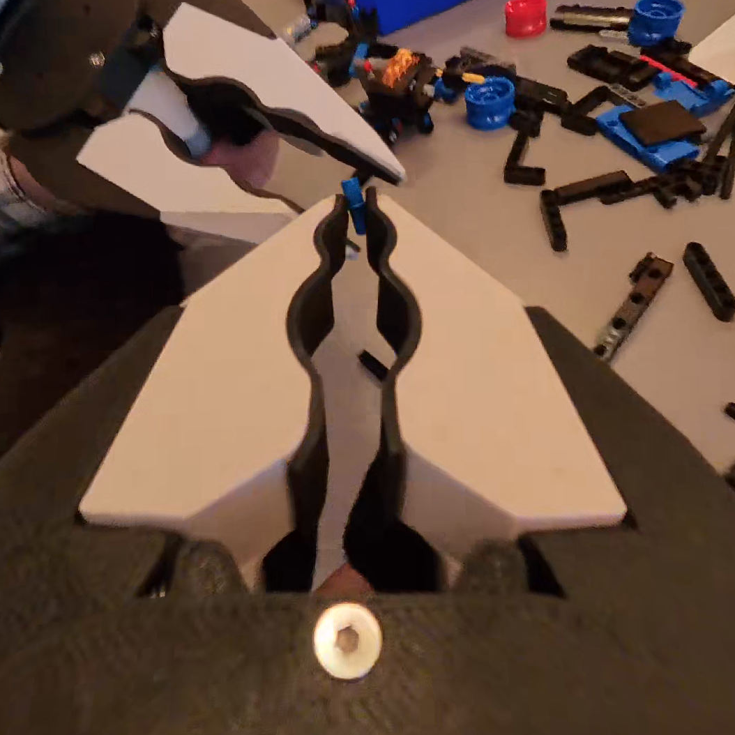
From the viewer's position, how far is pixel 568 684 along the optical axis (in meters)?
0.054

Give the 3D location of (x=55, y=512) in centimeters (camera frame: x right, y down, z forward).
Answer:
(-3.5, 1.5, 6.7)

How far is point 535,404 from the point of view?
80 mm

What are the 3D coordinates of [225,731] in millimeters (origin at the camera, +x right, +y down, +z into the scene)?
(-11, 27, 51)

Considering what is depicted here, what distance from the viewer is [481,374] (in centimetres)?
8.4

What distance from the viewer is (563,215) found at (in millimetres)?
282

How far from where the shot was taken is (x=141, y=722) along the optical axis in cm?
5.1

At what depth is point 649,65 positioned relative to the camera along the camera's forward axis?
0.324 meters

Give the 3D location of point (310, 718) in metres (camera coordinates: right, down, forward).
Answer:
(-0.005, 0.027, 0.052)

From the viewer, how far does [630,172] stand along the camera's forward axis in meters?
0.288

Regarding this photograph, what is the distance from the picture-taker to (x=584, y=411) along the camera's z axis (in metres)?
0.080

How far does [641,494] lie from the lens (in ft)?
0.234
